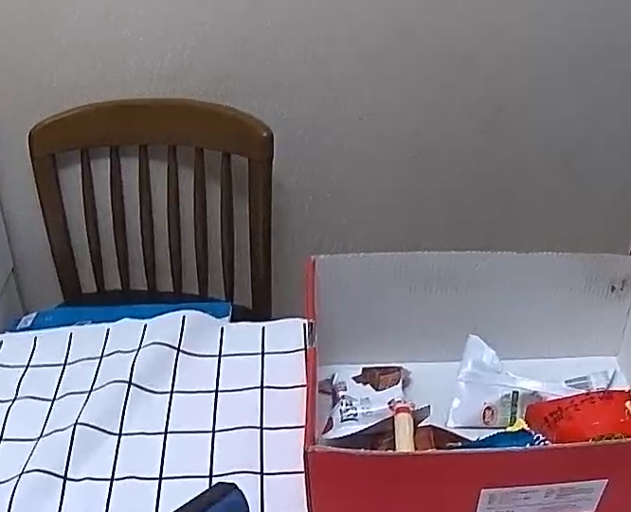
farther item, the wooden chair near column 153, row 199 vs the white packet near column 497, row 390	the wooden chair
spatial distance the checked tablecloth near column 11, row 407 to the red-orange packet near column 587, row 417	0.46 m
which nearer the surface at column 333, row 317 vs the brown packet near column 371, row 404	the brown packet near column 371, row 404
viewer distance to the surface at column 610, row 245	1.44 m
